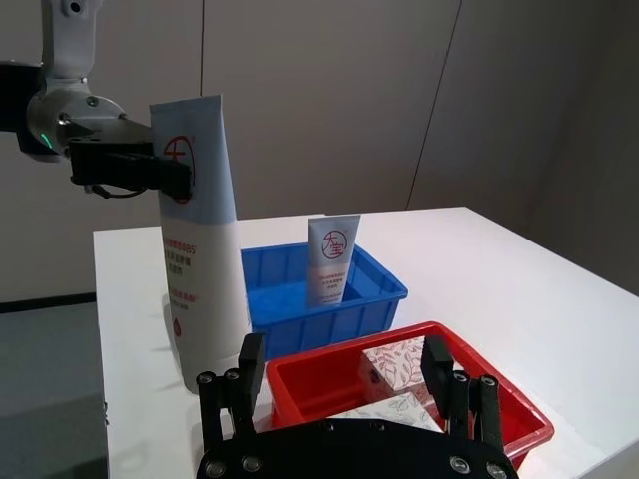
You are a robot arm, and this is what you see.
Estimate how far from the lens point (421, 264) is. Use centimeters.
80.6
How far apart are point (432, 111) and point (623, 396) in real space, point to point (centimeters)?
132.9
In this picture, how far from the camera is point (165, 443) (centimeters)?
39.9
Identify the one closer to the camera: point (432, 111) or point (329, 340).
point (329, 340)
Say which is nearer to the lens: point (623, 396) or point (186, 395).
point (186, 395)
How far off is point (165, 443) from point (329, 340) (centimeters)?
22.6
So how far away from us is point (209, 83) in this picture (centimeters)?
130.2
